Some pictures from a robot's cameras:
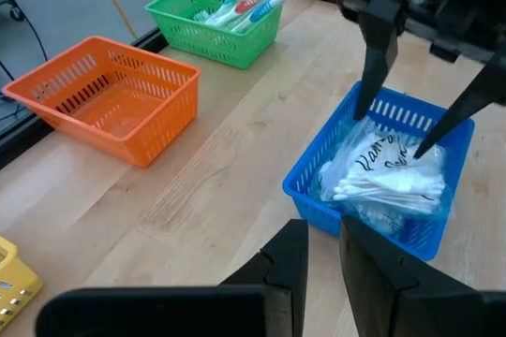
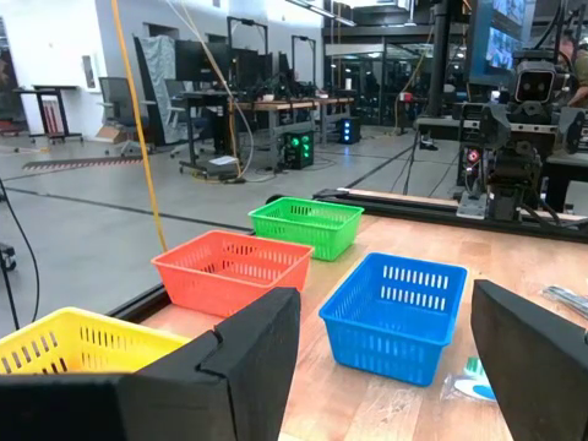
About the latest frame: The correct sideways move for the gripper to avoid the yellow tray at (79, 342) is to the right.
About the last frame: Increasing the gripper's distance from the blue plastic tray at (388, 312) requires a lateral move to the left.
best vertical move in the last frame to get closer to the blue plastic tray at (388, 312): down
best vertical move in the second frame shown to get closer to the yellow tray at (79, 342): down
